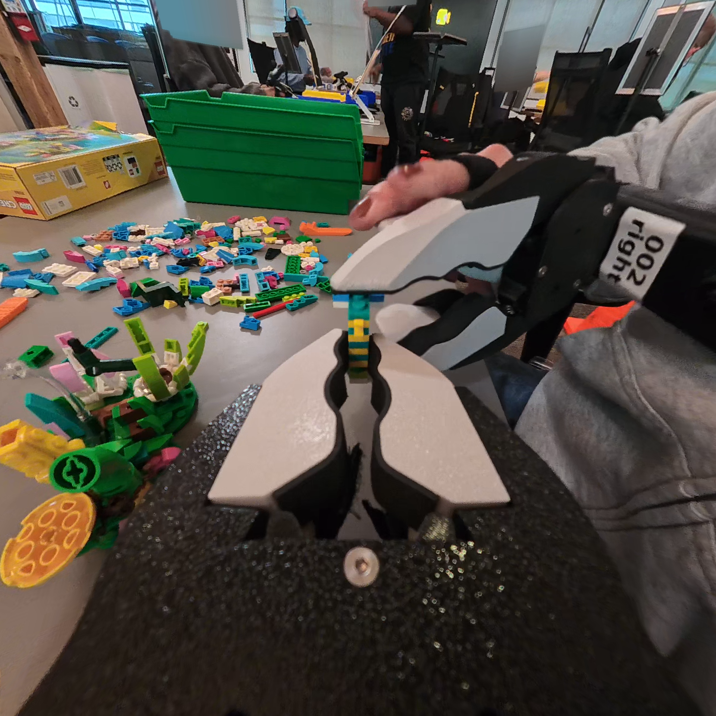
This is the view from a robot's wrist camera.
How far into the scene is the yellow round plate at (49, 539), counting from the camera?

11.5 centimetres

what is distance of the surface at (51, 25) to the camera

350.7 centimetres

Depth of the surface at (669, 28) from the viewer?

140.3 centimetres

how much deeper in the frame is the yellow cardboard box at (69, 170) than the surface at (116, 281)

11.0 centimetres

